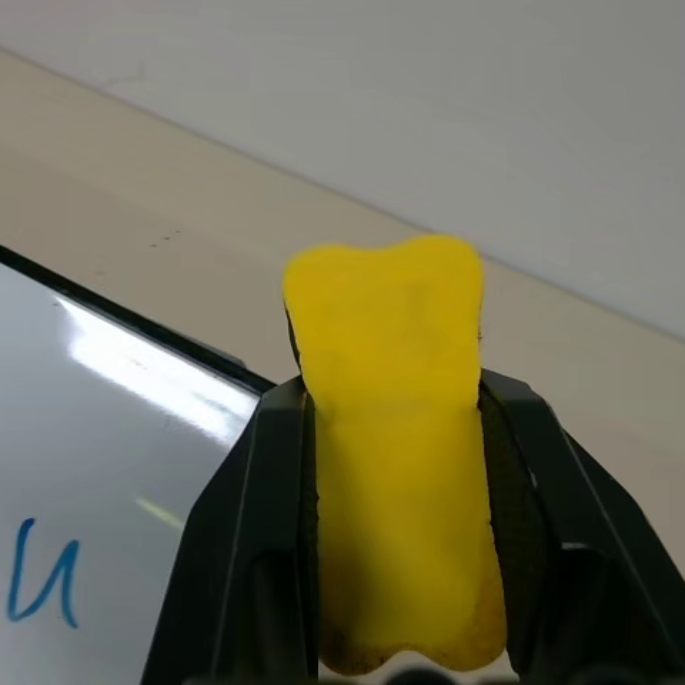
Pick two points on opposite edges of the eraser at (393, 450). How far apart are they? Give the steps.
Physical span ≈ 6.4 cm
Edges: (380, 249), (407, 649)
Span in the image = sqrt((407 - 380)^2 + (649 - 249)^2) = 401 px
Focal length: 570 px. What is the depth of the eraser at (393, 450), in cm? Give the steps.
Depth = focal length * physical span / span in the image = 570 * 6.4 / 401 = 9.1 cm
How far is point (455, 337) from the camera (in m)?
0.092
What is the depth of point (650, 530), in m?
0.065
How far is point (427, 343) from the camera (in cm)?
9.1
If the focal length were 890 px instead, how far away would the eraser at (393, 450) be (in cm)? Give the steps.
Depth = focal length * physical span / span in the image = 890 * 6.4 / 401 = 14.2 cm
